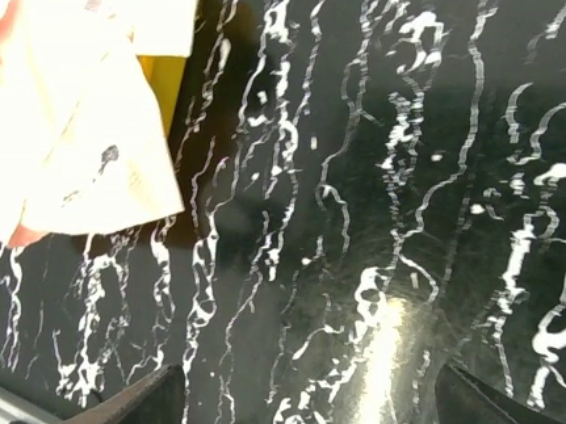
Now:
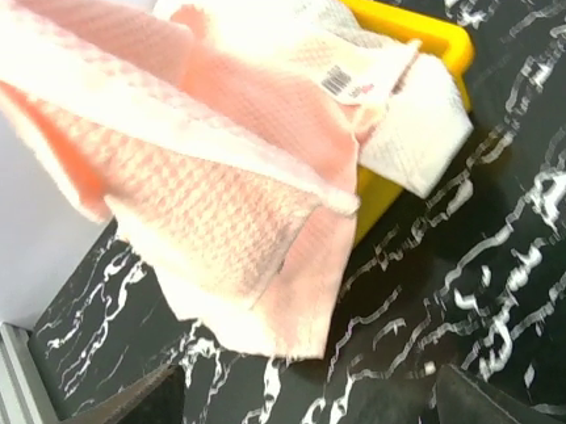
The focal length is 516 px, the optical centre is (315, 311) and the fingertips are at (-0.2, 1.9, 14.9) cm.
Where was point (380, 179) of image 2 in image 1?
[160, 60]
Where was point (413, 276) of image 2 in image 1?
[218, 125]
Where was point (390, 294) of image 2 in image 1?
[209, 145]
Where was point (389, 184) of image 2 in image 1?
[169, 61]
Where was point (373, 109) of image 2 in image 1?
[128, 11]
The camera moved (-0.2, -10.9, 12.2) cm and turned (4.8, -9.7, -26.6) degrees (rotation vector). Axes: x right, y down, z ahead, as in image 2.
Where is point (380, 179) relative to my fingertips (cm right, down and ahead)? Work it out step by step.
Same point in image 1: (160, 60)
Lens distortion: small
Without the rotation = (160, 60) rotated by (-4.8, 9.7, 26.6) degrees = (363, 93)
Disparity in y = 93 − 179 = -86 px
Pixels from centre = 93 − 311 = -218 px
Depth = (focal length × move down − pixels from centre × move ahead) / disparity = (516 × (-10.9) − (-218) × 12.2) / (-86) = (-5624.4 − (-2659.6)) / (-86) = -2964.8 / (-86) = 34.5 cm
Right of the camera = (x − centre x) × depth / focal length = (380 − 315) × 34.5 / 516 = 4.3 cm
Down from the camera = (y − centre y) × depth / focal length = (179 − 311) × 34.5 / 516 = -8.8 cm
From the fingertips = (right, down, depth) − fingertips = (4.3, -8.8, 34.5) − (-0.2, 1.9, 14.9) = (4.5, -10.7, 19.6) cm
Is that point where the fingertips would close? no
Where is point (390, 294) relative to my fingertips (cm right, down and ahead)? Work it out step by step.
Same point in image 1: (209, 145)
Lens distortion: small
Without the rotation = (209, 145) rotated by (-4.8, 9.7, 26.6) degrees = (369, 182)
Disparity in y = 182 − 294 = -112 px
Pixels from centre = 182 − 311 = -129 px
Depth = (focal length × move down − pixels from centre × move ahead) / disparity = (516 × (-10.9) − (-129) × 12.2) / (-112) = (-5624.4 − (-1573.8)) / (-112) = -4050.6 / (-112) = 36.2 cm
Right of the camera = (x − centre x) × depth / focal length = (390 − 315) × 36.2 / 516 = 5.3 cm
Down from the camera = (y − centre y) × depth / focal length = (294 − 311) × 36.2 / 516 = -1.2 cm
From the fingertips = (right, down, depth) − fingertips = (5.3, -1.2, 36.2) − (-0.2, 1.9, 14.9) = (5.5, -3.1, 21.3) cm
Is that point where the fingertips would close? no
